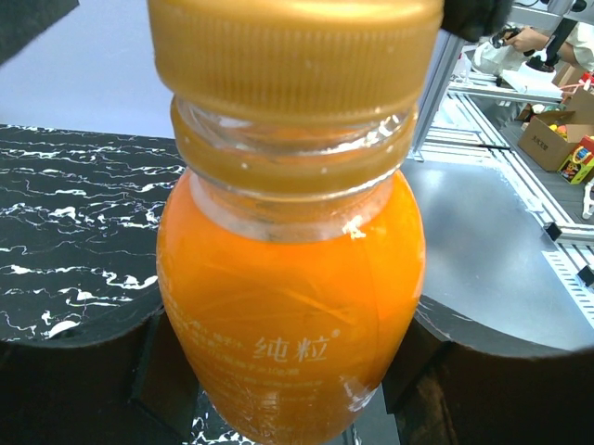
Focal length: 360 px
Measure how far point (116, 73) and point (356, 82) are from each other.
(a) 0.137 meters
(b) 0.857 meters
(c) 0.252 meters
(d) 0.465 meters
Answer: b
In terms of distance to the camera, which is greater: point (571, 173) or point (116, 73)?
(a) point (116, 73)
(b) point (571, 173)
Answer: b
From the camera, how far is point (473, 329)?
(a) 0.045 meters
(b) 0.080 meters
Answer: b
How far is point (571, 173) away from point (473, 329)?
(a) 3.008 meters
(b) 5.350 meters
Answer: a
Estimate the distance between the camera and point (356, 82).
(a) 0.023 meters
(b) 0.049 meters
(c) 0.104 meters
Answer: b
Range to point (567, 106)?
(a) 1.607 meters
(b) 6.132 meters
(c) 3.924 meters
(d) 2.511 meters
Answer: d
Is it point (33, 200) or point (440, 186) that's farther from the camera?
(a) point (440, 186)
(b) point (33, 200)
Answer: a
